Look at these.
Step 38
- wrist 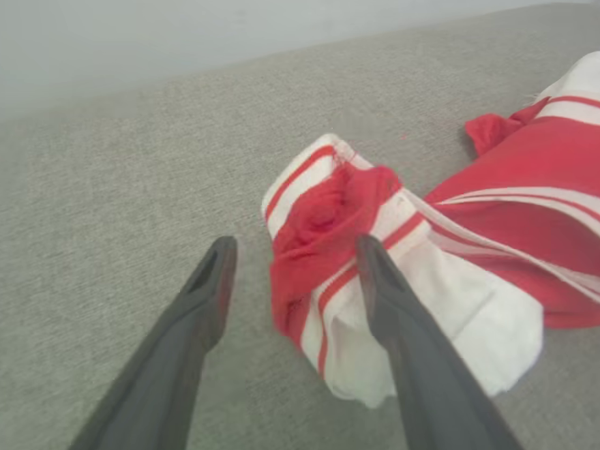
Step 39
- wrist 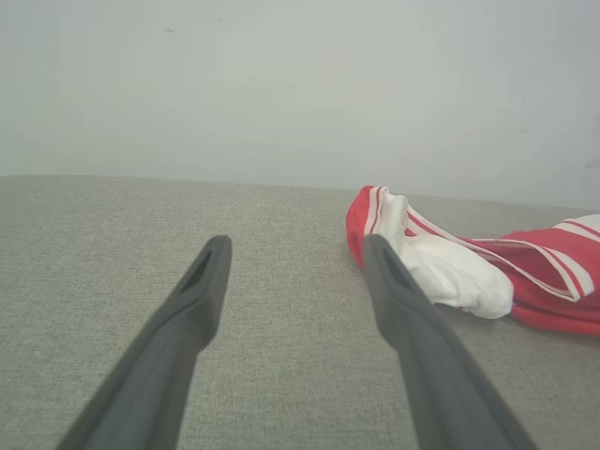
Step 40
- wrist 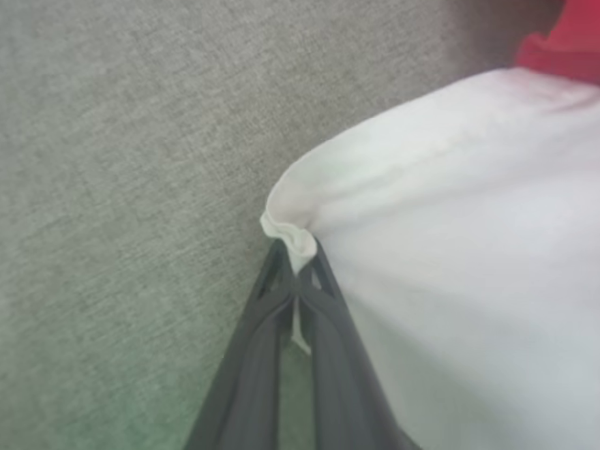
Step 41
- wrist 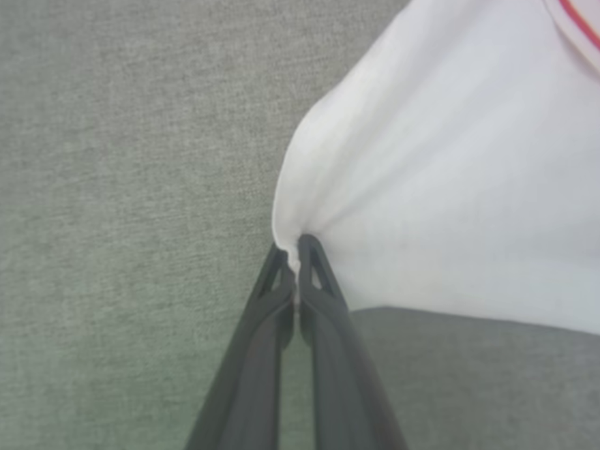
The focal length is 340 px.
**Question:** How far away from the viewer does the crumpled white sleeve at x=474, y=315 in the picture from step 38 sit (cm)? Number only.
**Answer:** 11.4

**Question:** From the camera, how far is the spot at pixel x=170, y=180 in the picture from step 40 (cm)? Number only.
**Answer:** 10.2

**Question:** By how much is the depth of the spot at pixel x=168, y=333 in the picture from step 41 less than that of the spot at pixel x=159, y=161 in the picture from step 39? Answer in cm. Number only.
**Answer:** 50.8

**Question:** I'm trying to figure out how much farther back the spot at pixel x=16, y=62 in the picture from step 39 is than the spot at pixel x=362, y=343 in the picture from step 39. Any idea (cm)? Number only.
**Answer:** 28.4

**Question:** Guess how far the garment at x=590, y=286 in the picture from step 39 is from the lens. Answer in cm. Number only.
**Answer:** 21.2

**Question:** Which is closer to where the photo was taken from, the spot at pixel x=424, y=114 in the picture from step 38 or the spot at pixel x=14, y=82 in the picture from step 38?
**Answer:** spot at pixel x=424, y=114 in the picture from step 38

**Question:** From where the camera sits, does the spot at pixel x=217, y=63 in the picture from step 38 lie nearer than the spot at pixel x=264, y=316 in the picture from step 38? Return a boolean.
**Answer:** False

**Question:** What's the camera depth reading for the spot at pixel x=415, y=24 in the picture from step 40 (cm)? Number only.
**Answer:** 11.0

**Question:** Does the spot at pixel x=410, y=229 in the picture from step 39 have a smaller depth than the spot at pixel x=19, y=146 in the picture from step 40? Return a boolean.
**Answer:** False

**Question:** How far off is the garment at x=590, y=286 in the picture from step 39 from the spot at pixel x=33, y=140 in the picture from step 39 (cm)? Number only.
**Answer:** 77.6

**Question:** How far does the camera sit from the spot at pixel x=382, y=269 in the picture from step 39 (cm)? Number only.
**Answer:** 8.7

